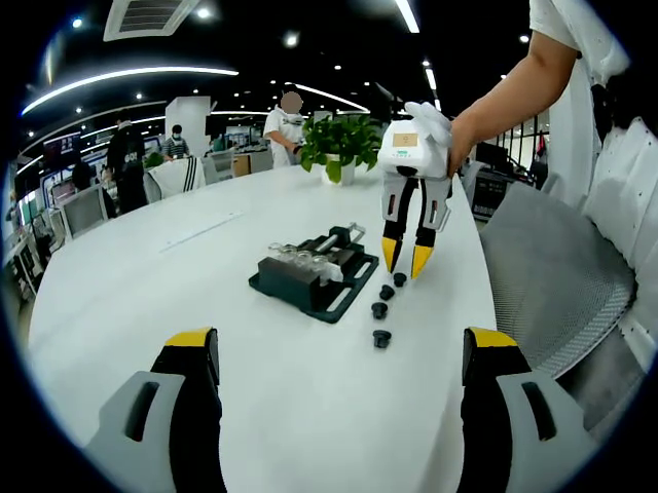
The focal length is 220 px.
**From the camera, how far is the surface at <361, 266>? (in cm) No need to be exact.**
32

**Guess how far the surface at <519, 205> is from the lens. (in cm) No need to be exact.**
31

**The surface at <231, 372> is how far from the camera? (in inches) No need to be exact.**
6

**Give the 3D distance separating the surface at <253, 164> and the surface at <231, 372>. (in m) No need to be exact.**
5.53

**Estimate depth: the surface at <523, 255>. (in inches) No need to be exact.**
10

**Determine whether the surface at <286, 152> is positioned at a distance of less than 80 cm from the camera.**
no

